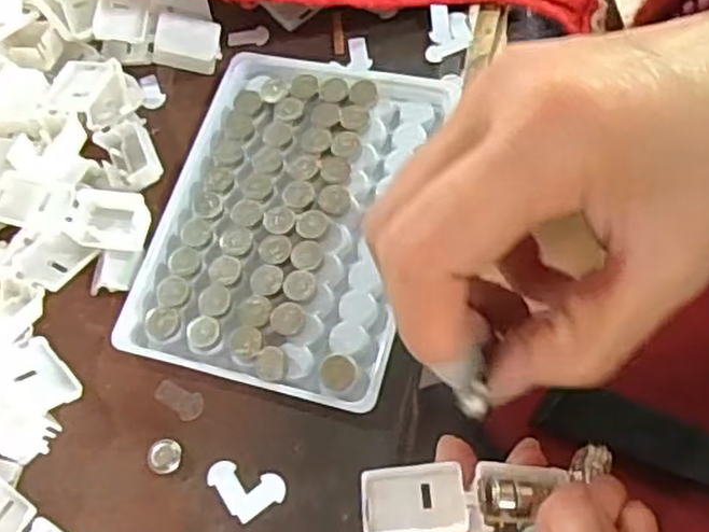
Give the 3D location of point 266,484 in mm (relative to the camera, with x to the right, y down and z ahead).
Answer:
(-28, 69, 241)

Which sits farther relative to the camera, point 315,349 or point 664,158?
point 315,349

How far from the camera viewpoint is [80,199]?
275 mm

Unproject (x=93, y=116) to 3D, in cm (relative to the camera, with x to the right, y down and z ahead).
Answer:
(-10.3, -5.9, 29.7)

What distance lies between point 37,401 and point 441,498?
13.8cm

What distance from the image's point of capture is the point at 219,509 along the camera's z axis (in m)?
0.239

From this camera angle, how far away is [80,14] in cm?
31.2

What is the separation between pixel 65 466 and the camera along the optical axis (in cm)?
25.2

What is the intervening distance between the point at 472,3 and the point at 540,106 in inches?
6.64

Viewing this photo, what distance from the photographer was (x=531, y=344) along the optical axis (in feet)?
0.615

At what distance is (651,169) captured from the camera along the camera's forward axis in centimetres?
16.5

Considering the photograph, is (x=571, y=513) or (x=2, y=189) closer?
(x=571, y=513)

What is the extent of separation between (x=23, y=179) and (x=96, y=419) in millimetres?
92

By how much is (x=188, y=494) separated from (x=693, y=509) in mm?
207

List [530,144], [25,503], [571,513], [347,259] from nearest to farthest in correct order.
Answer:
[530,144] → [571,513] → [25,503] → [347,259]

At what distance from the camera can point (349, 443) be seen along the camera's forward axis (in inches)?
9.59

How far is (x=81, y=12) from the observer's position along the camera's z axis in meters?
0.312

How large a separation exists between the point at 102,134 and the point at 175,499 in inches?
5.58

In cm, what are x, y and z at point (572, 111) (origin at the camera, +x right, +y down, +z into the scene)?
(4.5, -3.2, 15.9)

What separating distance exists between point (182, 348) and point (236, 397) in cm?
2.7

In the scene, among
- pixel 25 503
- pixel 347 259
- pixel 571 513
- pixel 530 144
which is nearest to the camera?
pixel 530 144

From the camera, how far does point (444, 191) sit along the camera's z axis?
16.4 centimetres
